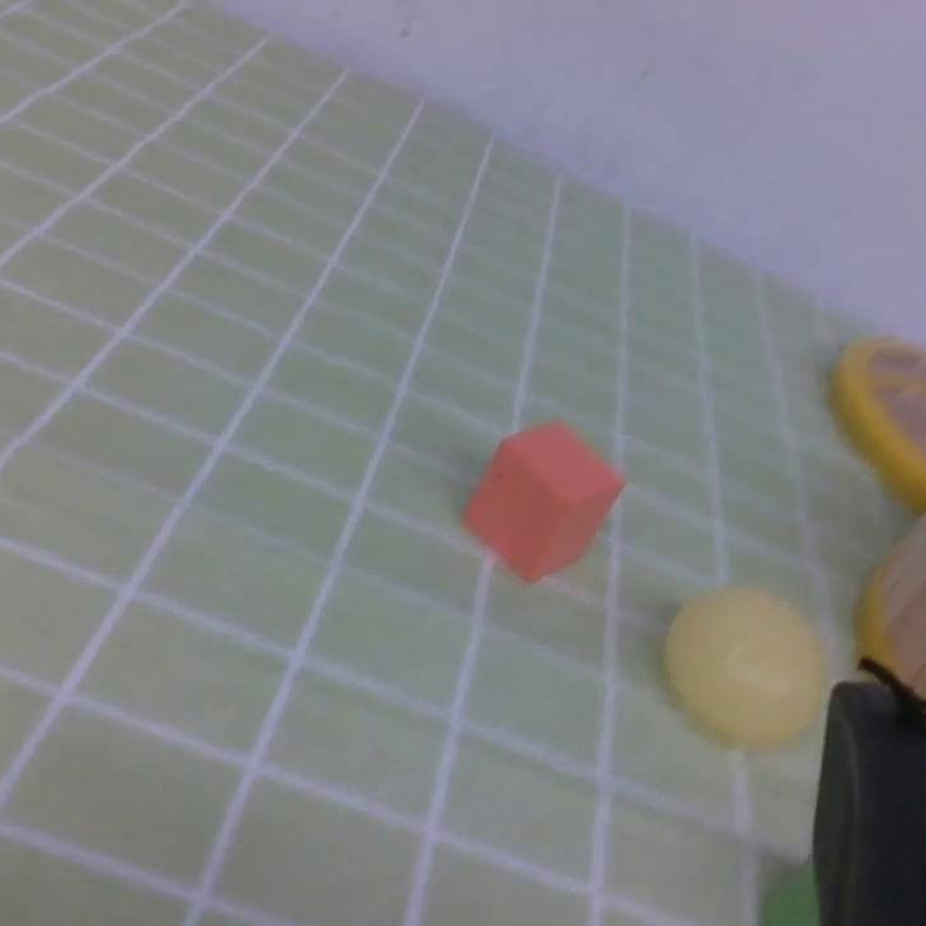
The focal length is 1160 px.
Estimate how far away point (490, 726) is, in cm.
33.4
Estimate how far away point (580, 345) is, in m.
0.57
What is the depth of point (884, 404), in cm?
65.4
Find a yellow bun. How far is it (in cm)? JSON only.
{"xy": [744, 657], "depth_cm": 36.4}
